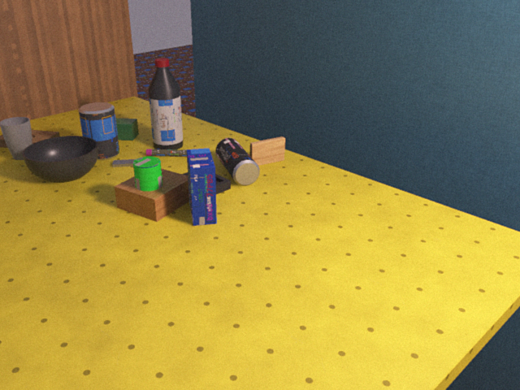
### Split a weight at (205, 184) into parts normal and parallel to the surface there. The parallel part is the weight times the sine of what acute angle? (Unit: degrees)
approximately 90 degrees

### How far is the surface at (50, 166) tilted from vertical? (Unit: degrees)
approximately 4 degrees

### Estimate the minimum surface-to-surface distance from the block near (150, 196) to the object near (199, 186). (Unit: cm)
approximately 0.5 centimetres

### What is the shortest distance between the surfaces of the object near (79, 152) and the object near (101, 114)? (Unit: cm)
approximately 0.6 centimetres

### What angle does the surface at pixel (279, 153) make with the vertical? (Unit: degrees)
approximately 0 degrees

